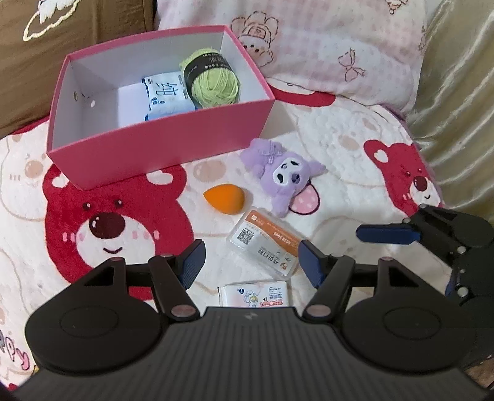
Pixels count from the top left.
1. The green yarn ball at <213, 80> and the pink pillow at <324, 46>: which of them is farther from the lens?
pink pillow
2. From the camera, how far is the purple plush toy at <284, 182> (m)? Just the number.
0.311
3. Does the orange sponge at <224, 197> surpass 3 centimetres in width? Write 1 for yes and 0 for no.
1
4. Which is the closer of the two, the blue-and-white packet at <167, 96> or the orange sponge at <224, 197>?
orange sponge
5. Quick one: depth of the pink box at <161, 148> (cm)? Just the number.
27.0
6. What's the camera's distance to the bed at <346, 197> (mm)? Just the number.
351
